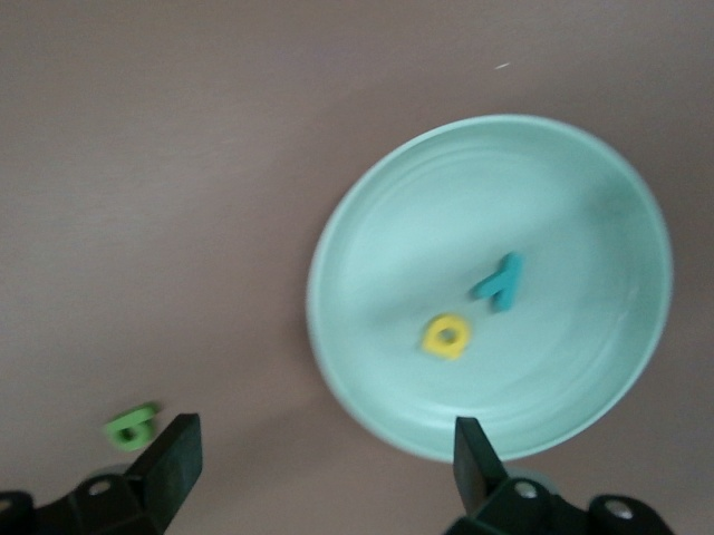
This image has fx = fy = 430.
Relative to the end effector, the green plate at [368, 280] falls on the right.
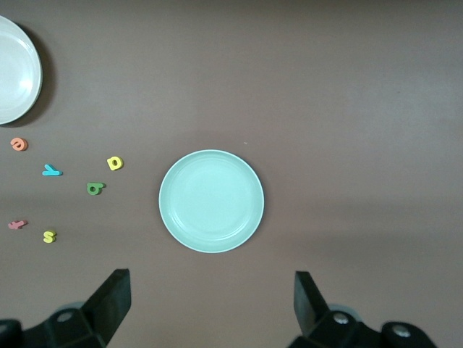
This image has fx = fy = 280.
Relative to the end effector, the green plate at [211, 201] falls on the left.
